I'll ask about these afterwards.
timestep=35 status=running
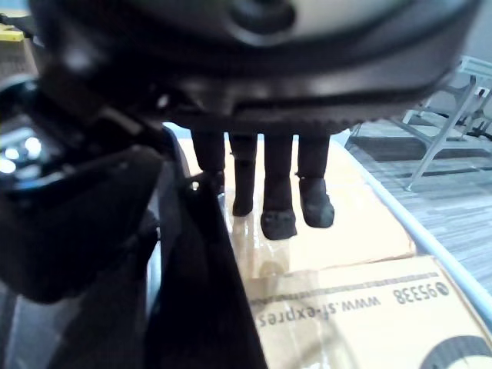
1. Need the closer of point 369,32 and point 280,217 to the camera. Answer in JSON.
{"value": "point 369,32"}
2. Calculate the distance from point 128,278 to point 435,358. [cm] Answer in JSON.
{"value_cm": 16.2}
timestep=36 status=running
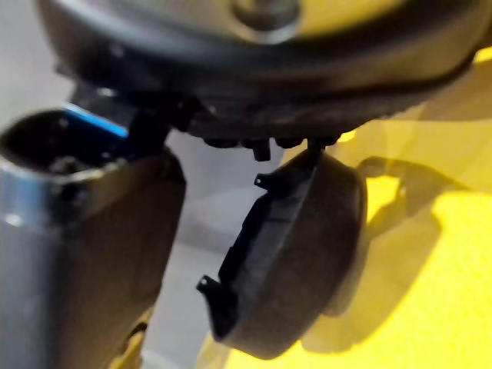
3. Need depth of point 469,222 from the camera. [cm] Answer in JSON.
{"value_cm": 8.8}
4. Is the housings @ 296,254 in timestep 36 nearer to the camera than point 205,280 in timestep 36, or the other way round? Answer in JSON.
{"value": "housings @ 296,254 in timestep 36"}
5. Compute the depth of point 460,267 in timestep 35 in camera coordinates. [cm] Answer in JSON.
{"value_cm": 17.5}
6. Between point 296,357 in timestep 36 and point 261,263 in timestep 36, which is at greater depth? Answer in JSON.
{"value": "point 296,357 in timestep 36"}
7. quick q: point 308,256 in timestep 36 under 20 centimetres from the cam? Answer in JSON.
{"value": true}
